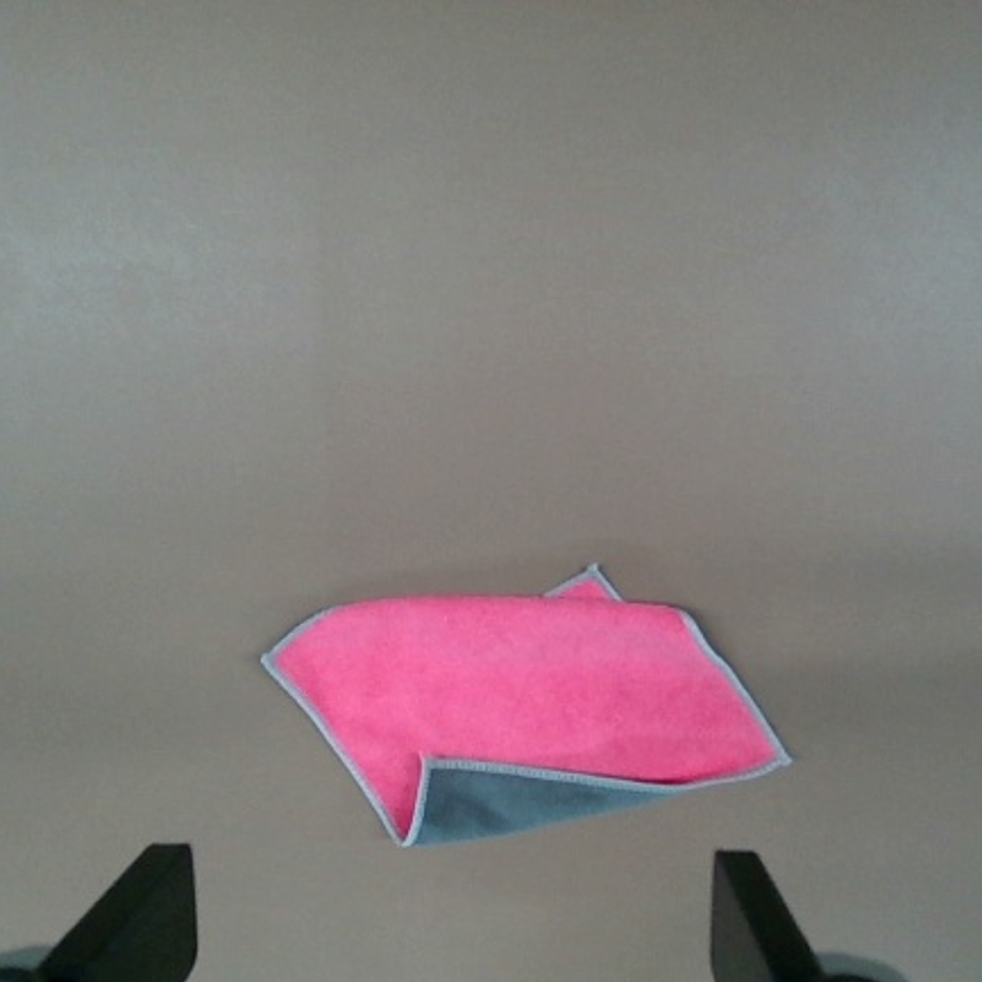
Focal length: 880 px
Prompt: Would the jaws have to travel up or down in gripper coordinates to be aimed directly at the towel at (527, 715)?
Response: down

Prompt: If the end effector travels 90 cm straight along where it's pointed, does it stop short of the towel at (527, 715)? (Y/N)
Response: N

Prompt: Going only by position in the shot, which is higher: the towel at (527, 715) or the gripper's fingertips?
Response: the towel at (527, 715)

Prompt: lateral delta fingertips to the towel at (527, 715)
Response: right 1.9 cm

